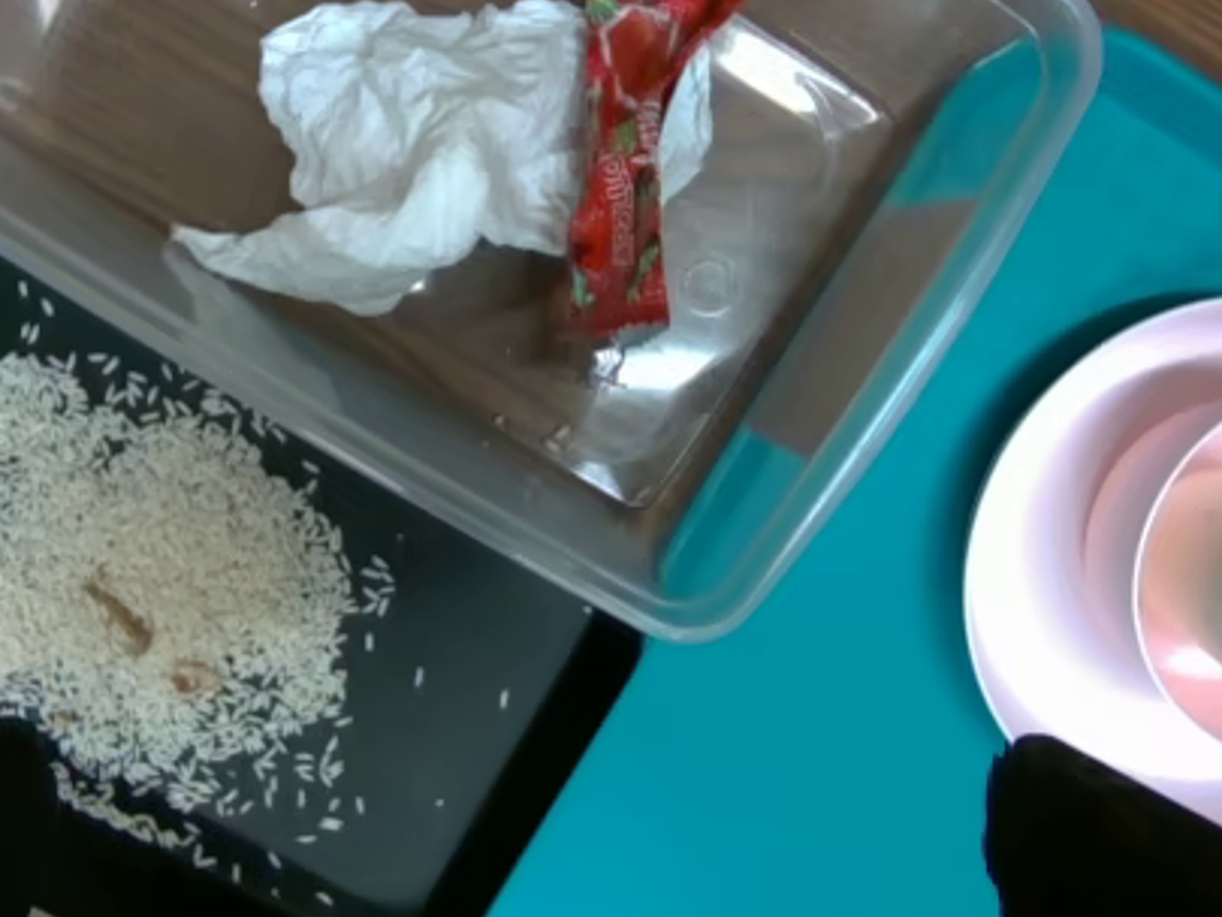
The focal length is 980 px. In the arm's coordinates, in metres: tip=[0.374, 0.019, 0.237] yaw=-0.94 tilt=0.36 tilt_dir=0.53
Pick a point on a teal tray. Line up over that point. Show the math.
Teal tray: at (758, 834)
Spot straight below the gripper: (498, 496)
Error right in the image ~ 0.097 m
Error up in the image ~ -0.137 m
Image right, in the arm's axes = (cos(yaw), sin(yaw)) = (cos(-0.94), sin(-0.94)) = (0.590, -0.808)
Image up, in the arm's axes = (-sin(yaw), cos(yaw)) = (0.808, 0.590)
Move = error right * image right + error up * image up = 0.097 * (0.590, -0.808) + (-0.137) * (0.808, 0.590) = (-0.053, -0.159) m
New position = tip + move = (0.374, 0.019) + (-0.053, -0.159) = (0.321, -0.140) m
Distance to move = sqrt((-0.053)**2 + (-0.159)**2) = 0.168 m
Already lined up (within 0.02 m)? 0.168 >= 0.02, so no
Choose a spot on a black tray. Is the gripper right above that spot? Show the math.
Black tray: at (484, 625)
Spot straight below the gripper: (498, 496)
Error right in the image ~ -0.003 m
Error up in the image ~ -0.060 m
Image right, in the arm's axes = (cos(yaw), sin(yaw)) = (cos(-0.94), sin(-0.94)) = (0.590, -0.808)
Image up, in the arm's axes = (-sin(yaw), cos(yaw)) = (0.808, 0.590)
Move = error right * image right + error up * image up = -0.003 * (0.590, -0.808) + (-0.060) * (0.808, 0.590) = (-0.050, -0.033) m
New position = tip + move = (0.374, 0.019) + (-0.050, -0.033) = (0.324, -0.014) m
Distance to move = sqrt((-0.050)**2 + (-0.033)**2) = 0.060 m
Lined up (within 0.02 m)? 0.060 >= 0.02, so no
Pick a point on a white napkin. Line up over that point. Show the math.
White napkin: at (423, 107)
Spot straight below the gripper: (498, 496)
Error right in the image ~ -0.022 m
Error up in the image ~ 0.106 m
Image right, in the arm's axes = (cos(yaw), sin(yaw)) = (cos(-0.94), sin(-0.94)) = (0.590, -0.808)
Image up, in the arm's axes = (-sin(yaw), cos(yaw)) = (0.808, 0.590)
Move = error right * image right + error up * image up = -0.022 * (0.590, -0.808) + 0.106 * (0.808, 0.590) = (0.073, 0.080) m
New position = tip + move = (0.374, 0.019) + (0.073, 0.080) = (0.447, 0.099) m
Distance to move = sqrt(0.073**2 + 0.080**2) = 0.108 m
Already lined up (within 0.02 m)? 0.108 >= 0.02, so no
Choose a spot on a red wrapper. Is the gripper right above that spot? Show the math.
Red wrapper: at (659, 16)
Spot straight below the gripper: (498, 496)
Error right in the image ~ 0.048 m
Error up in the image ~ 0.139 m
Image right, in the arm's axes = (cos(yaw), sin(yaw)) = (cos(-0.94), sin(-0.94)) = (0.590, -0.808)
Image up, in the arm's axes = (-sin(yaw), cos(yaw)) = (0.808, 0.590)
Move = error right * image right + error up * image up = 0.048 * (0.590, -0.808) + 0.139 * (0.808, 0.590) = (0.141, 0.043) m
New position = tip + move = (0.374, 0.019) + (0.141, 0.043) = (0.515, 0.062) m
Distance to move = sqrt(0.141**2 + 0.043**2) = 0.147 m
Lined up (within 0.02 m)? 0.147 >= 0.02, so no
